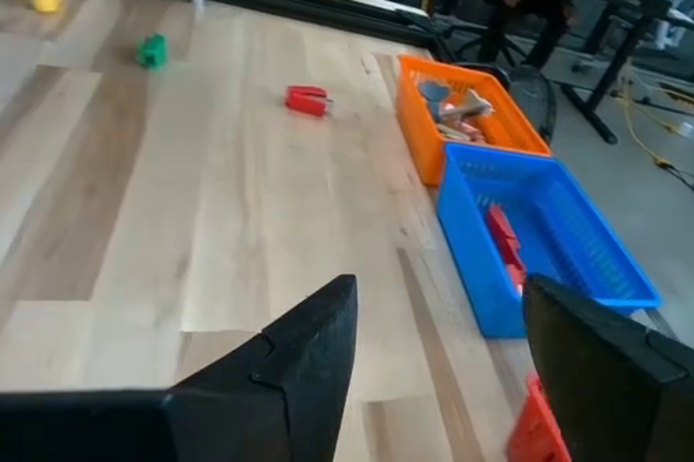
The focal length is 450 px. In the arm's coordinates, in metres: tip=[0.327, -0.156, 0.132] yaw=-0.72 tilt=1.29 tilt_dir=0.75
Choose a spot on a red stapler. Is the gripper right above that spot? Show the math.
Red stapler: pixel (308, 101)
Where the gripper would land: below the image
Error right in the image ≈ -0.069 m
Error up in the image ≈ 0.318 m
Image right, in the arm's axes = (cos(yaw), sin(yaw)) = (cos(-0.72), sin(-0.72)) = (0.752, -0.659)
Image up, in the arm's axes = (-sin(yaw), cos(yaw)) = (0.659, 0.752)
Move = error right * image right + error up * image up = -0.069 * (0.752, -0.659) + 0.318 * (0.659, 0.752) = (0.158, 0.285) m
Target = tip + move = (0.327, -0.156) + (0.158, 0.285) = (0.485, 0.129) m
Length of the move = sqrt(0.158^2 + 0.285^2) = 0.326 m
Lined up (within 0.02 m)? 0.326 >= 0.02, so no
